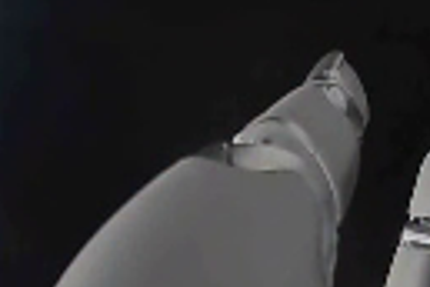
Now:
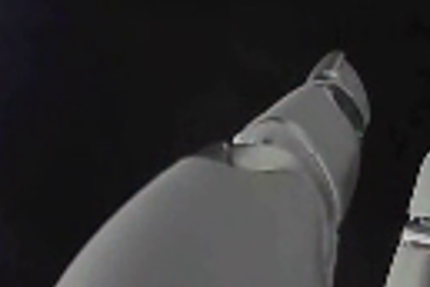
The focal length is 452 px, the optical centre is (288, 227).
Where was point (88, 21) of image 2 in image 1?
[92, 24]
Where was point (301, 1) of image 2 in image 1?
[304, 8]
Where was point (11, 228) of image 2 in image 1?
[13, 229]
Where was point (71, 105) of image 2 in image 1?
[74, 107]
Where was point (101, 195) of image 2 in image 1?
[103, 197]
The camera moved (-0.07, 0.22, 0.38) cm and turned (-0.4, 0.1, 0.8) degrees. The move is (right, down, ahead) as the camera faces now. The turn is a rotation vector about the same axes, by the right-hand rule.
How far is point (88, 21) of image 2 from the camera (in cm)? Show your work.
Match in image 1: (92, 24)
Lens distortion: too large to triangulate
Estimated depth ≈ 89.9 cm
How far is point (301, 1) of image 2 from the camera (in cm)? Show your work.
Match in image 1: (304, 8)
Lens distortion: too large to triangulate
Estimated depth ≈ 72.4 cm
